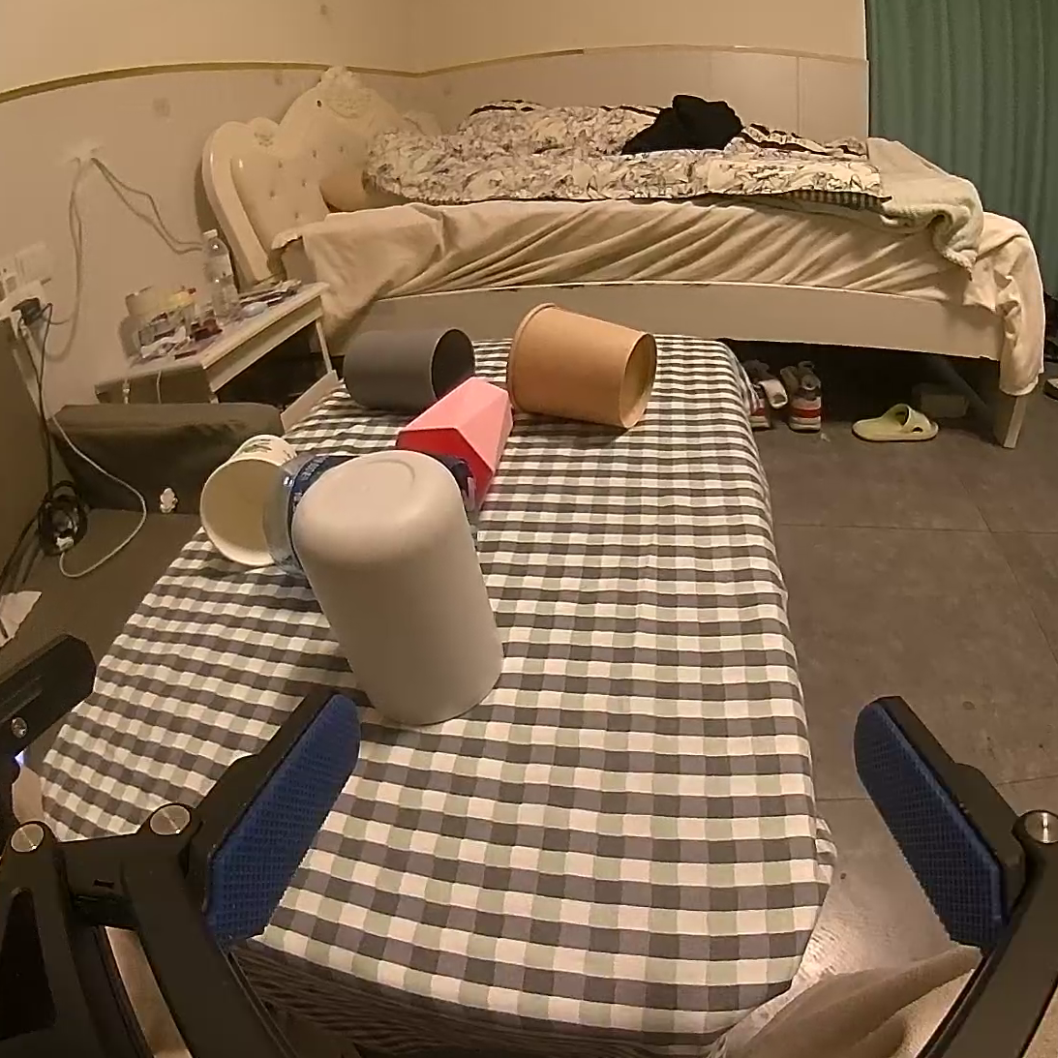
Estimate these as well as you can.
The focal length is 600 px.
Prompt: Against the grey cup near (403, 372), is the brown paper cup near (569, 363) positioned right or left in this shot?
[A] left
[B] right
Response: [B] right

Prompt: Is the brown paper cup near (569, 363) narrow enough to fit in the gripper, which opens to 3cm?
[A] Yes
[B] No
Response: [B] No

